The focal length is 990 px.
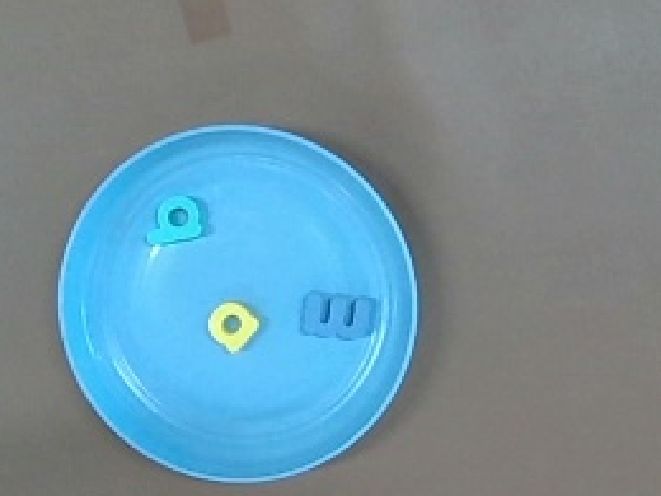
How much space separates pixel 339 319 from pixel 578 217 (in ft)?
0.480

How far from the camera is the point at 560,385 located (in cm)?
55.7

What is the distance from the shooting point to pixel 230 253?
1.841ft

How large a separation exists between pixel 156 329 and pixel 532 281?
216mm

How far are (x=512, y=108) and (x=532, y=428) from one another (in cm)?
18.3

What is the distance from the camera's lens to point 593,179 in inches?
21.63

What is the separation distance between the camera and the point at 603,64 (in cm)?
54.5

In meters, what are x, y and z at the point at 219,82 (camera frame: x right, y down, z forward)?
(-0.061, -0.091, 0.560)

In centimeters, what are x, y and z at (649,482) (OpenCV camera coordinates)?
(18.6, 13.6, 55.8)

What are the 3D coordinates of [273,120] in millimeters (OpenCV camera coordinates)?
(-31, -70, 559)

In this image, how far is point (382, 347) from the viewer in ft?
1.812

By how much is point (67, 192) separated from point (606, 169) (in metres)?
0.304

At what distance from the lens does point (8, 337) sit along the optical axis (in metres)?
0.577

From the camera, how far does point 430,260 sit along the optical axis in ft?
1.831

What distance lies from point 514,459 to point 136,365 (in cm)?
22.4

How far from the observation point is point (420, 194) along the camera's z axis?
1.825ft

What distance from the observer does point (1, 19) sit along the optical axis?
1.855 ft

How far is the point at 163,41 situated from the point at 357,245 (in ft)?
0.512
